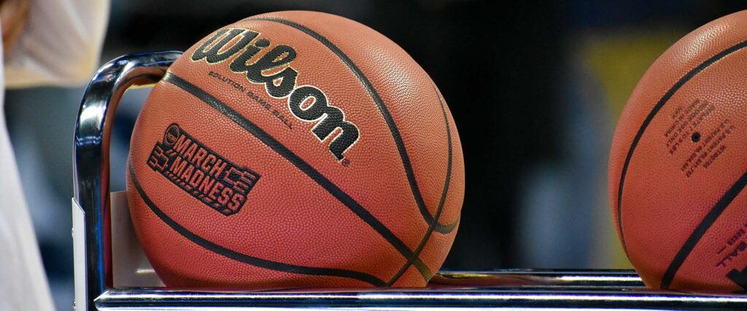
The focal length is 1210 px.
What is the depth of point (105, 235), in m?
0.884
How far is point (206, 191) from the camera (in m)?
0.860
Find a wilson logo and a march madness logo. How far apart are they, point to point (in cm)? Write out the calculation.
Wilson logo: pixel (279, 82), depth ≈ 86.8 cm
March madness logo: pixel (201, 171), depth ≈ 86.2 cm
Gap in the image plane ≈ 8.4 cm
Depth gap = 86.8 - 86.2 = 0.6 cm
Total distance = √(gap in the image plane² + depth gap²) = √(8.4² + 0.6²) = 8.4 cm
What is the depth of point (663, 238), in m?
0.825
